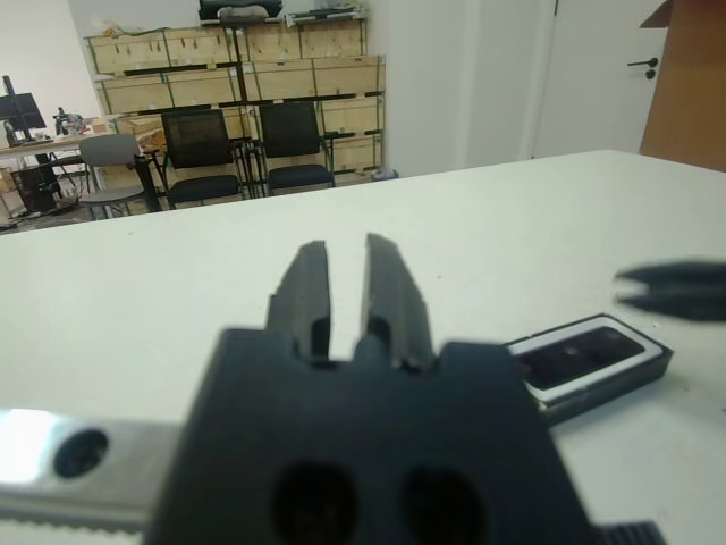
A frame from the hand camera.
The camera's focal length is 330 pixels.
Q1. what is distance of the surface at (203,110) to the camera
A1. 2.2 m

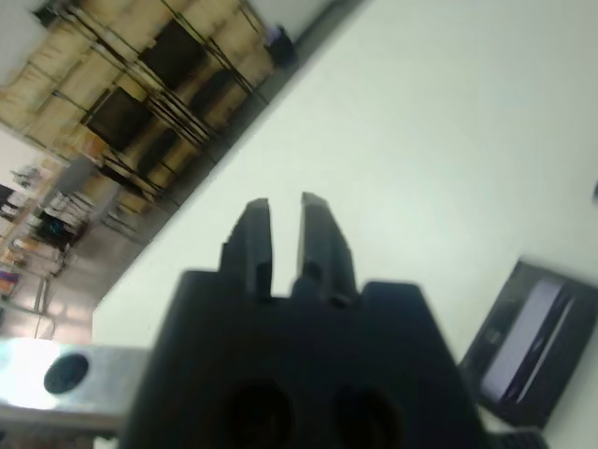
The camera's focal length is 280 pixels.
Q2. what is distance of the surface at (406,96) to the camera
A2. 0.4 m

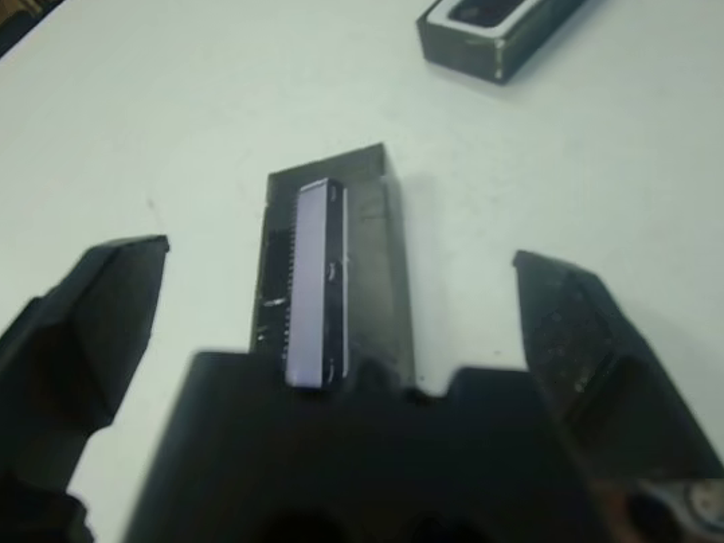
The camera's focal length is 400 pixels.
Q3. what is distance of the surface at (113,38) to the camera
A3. 0.4 m

